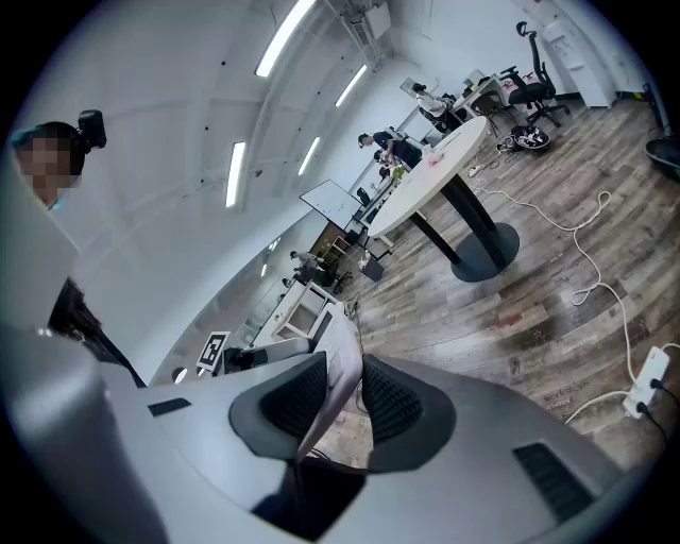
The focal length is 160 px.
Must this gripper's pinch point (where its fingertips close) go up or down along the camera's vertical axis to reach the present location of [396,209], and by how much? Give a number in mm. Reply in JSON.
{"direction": "up", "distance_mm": 405}

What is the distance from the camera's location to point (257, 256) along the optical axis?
4.114 metres

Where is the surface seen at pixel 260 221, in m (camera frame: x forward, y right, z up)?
(4.451, -2.513, 1.621)

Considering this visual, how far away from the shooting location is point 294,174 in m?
5.119

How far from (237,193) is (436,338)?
16.077 feet

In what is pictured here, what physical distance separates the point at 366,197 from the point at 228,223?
12.309ft

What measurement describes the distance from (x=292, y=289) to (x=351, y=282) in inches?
56.07

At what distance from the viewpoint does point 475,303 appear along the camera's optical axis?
0.859 metres

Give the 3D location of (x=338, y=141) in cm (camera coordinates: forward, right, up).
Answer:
(464.5, -17.3, 461.6)

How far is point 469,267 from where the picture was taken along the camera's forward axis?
1067 millimetres

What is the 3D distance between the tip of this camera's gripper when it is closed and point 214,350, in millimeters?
229

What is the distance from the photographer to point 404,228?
110.01 inches

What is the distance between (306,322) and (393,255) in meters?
2.412

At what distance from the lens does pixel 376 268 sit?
2429 mm

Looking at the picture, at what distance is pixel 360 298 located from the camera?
2.569 m

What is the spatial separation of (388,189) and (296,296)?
2.979m

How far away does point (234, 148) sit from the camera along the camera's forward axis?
1.732 meters

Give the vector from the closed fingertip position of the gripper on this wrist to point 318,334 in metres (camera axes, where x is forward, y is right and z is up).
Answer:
(0.103, -0.027, -0.028)

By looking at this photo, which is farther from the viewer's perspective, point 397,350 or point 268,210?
point 268,210

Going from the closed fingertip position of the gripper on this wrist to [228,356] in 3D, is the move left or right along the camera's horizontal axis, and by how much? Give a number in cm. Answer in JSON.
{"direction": "left", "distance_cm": 15.7}

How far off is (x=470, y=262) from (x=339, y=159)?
5.771 m

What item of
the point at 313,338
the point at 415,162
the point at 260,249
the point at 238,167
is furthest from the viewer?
the point at 260,249

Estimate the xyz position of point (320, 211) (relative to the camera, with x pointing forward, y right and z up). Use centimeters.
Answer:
(255.8, -38.3, 104.6)

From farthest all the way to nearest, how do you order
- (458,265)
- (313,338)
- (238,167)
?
(238,167), (458,265), (313,338)

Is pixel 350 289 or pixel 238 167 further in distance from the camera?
pixel 350 289

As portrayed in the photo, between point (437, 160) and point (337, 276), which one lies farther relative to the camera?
point (337, 276)

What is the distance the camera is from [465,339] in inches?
30.76
